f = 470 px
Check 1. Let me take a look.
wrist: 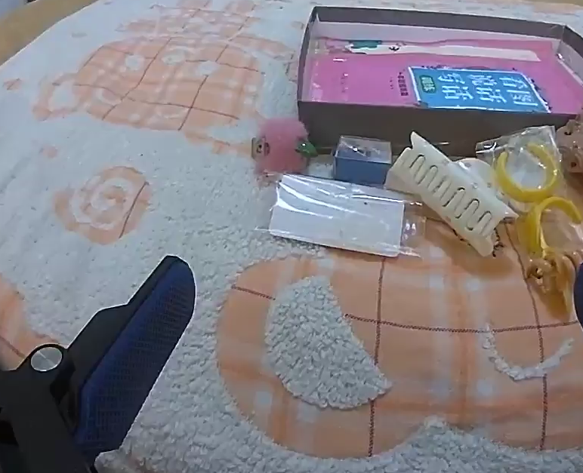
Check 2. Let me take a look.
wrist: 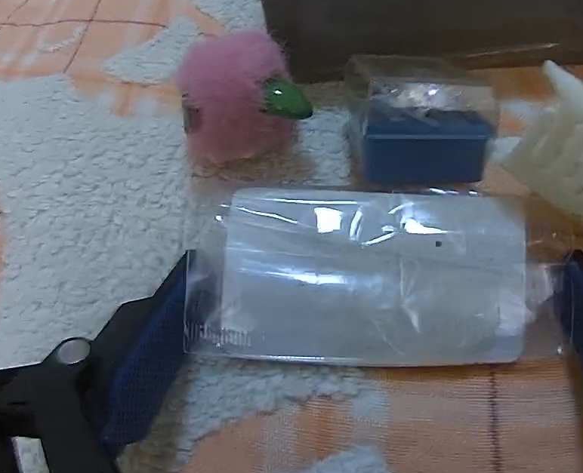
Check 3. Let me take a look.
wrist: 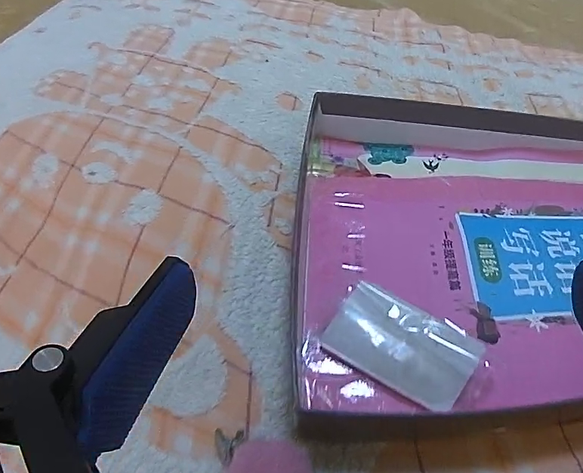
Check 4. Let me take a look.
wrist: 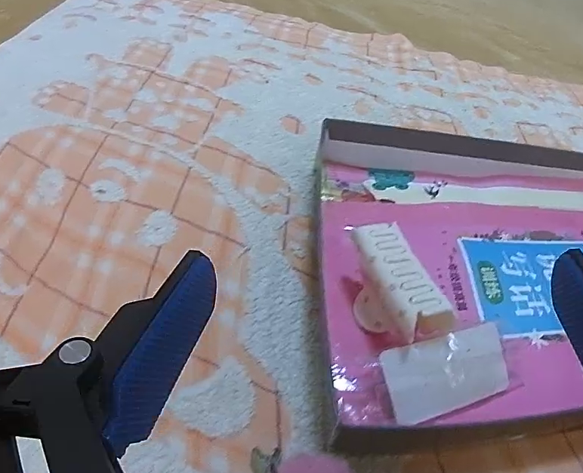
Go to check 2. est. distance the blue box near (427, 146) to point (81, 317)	3.9 inches
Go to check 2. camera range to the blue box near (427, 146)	3.8 inches
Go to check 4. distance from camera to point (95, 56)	16.1 inches
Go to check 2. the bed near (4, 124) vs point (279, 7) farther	the bed near (4, 124)
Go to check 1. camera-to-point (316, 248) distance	9.6 inches
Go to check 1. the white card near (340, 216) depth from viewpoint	9.7 inches
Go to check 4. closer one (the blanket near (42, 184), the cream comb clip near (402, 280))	the cream comb clip
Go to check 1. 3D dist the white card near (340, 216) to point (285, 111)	5.9 inches
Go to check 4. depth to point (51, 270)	9.5 inches
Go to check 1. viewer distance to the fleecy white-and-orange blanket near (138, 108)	14.3 inches
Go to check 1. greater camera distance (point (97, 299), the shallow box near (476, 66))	the shallow box near (476, 66)
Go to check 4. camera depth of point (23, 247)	9.7 inches
